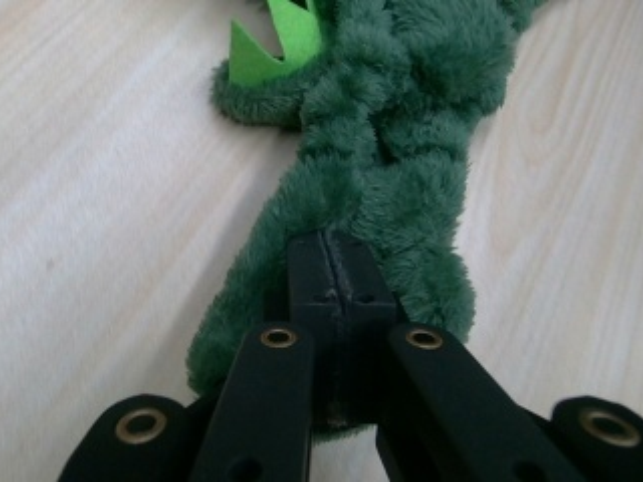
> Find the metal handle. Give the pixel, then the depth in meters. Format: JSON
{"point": null, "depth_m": null}
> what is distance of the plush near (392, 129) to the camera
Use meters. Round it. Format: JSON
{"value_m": 0.11}
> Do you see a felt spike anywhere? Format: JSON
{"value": true}
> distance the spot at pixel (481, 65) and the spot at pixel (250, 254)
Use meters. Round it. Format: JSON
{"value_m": 0.08}
